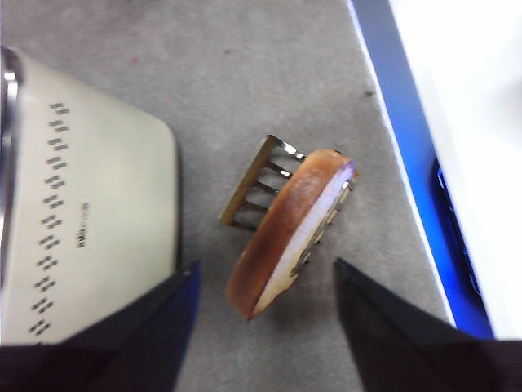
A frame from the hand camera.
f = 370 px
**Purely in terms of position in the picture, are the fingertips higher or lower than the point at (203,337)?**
higher

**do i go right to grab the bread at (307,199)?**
yes

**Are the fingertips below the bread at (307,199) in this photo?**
yes

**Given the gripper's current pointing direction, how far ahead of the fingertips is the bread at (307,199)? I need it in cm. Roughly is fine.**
7 cm

